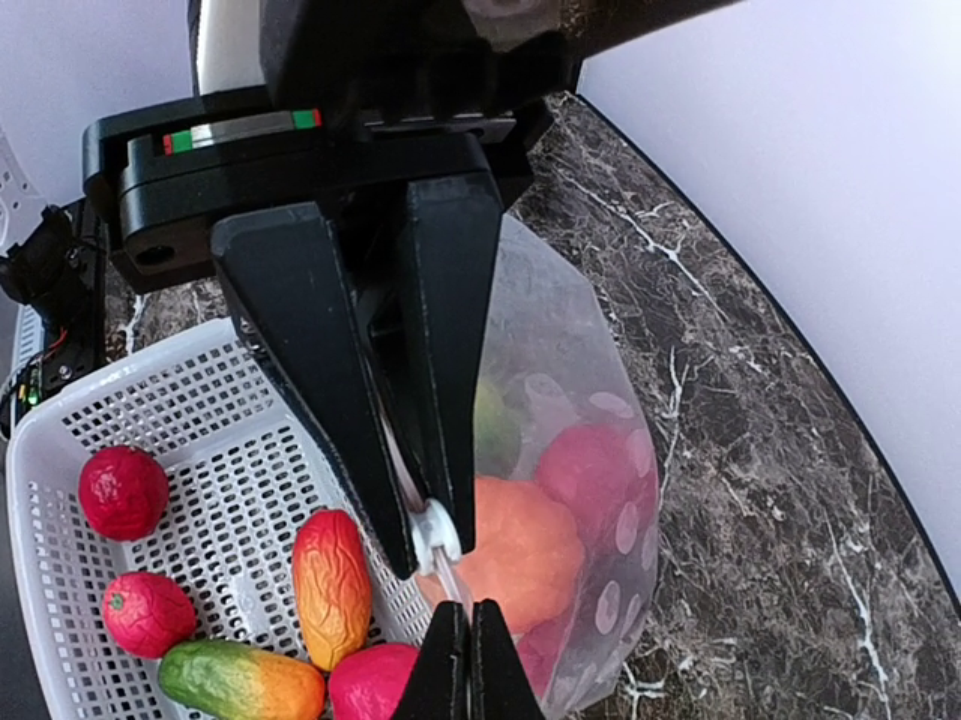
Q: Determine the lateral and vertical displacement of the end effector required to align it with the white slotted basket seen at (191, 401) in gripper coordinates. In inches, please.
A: 8.3 inches to the left, 3.7 inches down
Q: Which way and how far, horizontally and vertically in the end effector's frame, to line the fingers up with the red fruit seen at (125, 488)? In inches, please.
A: 9.5 inches to the left, 4.8 inches down
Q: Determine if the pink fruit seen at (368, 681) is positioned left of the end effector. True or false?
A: true
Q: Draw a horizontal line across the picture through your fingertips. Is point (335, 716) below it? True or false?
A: true
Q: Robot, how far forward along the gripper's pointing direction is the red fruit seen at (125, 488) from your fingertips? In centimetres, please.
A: 16.9 centimetres
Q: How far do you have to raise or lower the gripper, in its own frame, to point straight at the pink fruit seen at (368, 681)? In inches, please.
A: 7.4 inches down
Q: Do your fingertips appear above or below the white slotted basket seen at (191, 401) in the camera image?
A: below
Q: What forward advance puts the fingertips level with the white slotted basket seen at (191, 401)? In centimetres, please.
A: 24.5 centimetres
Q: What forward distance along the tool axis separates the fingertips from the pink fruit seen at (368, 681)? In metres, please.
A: 0.087 metres
